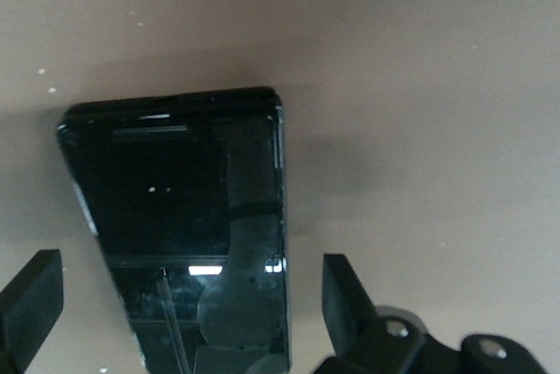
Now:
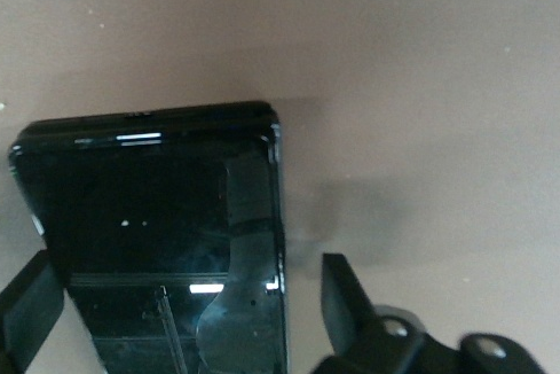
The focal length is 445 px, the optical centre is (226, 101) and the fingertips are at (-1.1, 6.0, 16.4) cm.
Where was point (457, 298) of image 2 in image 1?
[434, 261]
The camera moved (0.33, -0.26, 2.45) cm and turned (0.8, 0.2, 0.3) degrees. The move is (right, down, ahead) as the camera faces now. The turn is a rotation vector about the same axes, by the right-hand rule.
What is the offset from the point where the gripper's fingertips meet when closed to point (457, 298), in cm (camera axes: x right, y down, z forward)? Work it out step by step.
Same point in image 1: (434, 261)
Lens distortion: small
Corrected for the turn = (434, 261) rotated by (-0.8, -0.2, -0.3) degrees = (434, 267)
Parallax in y = 267 − 298 = -31 px
Pixels from centre = 267 − 101 = 166 px
Depth = (focal length × move down − pixels from centre × move ahead) ÷ parallax = (445 × (-0.26) − 166 × 2.45) ÷ (-31) = (-115.7 − 406.7) ÷ (-31) = -522.4 ÷ (-31) = 16.9 cm
Right of the camera ≈ 8.9 cm
Down from the camera ≈ 7.6 cm
Offset = (right, down, depth) − fingertips = (8.9, 7.6, 16.9) − (-1.1, 6.0, 16.4) = (10.0, 1.6, 0.5) cm
Would closing now pinch that exact spot? no
